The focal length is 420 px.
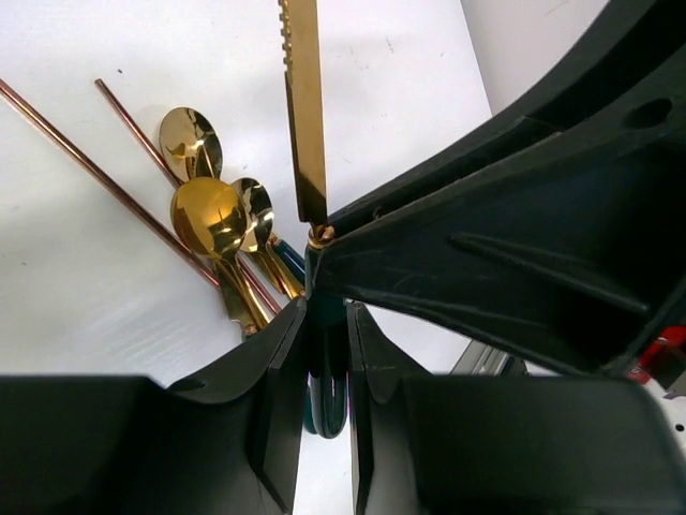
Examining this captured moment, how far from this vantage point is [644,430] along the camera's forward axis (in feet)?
0.10

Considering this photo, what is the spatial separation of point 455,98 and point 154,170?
41.3cm

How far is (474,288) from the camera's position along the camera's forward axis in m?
0.11

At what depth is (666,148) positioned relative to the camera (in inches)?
3.38

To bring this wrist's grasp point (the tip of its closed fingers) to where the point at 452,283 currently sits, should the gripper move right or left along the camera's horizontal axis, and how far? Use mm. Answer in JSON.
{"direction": "right", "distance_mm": 34}

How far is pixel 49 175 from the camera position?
19.2cm

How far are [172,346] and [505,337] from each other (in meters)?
0.18

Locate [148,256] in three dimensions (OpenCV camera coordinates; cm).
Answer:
(-10.3, -0.2, 22.1)

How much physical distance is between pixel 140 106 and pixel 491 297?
0.693 ft

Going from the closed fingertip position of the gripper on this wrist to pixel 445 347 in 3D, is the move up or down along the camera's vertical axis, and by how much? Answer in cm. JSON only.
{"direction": "down", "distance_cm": 7.2}

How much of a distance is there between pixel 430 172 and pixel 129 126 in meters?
0.18

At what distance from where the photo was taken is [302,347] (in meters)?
0.12

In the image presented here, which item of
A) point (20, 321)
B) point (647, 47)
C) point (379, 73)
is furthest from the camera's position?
point (379, 73)

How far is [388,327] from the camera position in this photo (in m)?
0.37

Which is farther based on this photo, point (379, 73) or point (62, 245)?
point (379, 73)

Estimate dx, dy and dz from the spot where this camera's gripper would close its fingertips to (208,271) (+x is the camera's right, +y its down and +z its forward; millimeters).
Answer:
(-72, -10, 96)

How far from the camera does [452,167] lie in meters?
0.11

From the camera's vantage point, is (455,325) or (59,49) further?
(59,49)

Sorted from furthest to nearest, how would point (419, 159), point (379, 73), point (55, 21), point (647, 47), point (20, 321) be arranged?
point (419, 159)
point (379, 73)
point (55, 21)
point (20, 321)
point (647, 47)

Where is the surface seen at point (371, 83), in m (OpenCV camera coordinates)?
(0.026, -0.166, 0.392)

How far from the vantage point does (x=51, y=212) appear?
0.19 meters

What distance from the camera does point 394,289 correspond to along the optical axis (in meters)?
0.11

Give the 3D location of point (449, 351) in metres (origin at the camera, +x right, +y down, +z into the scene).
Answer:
(0.112, 0.095, 0.443)

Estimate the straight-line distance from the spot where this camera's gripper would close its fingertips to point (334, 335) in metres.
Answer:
0.03

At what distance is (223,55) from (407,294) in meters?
0.23

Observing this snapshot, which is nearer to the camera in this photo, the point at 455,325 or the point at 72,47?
the point at 455,325
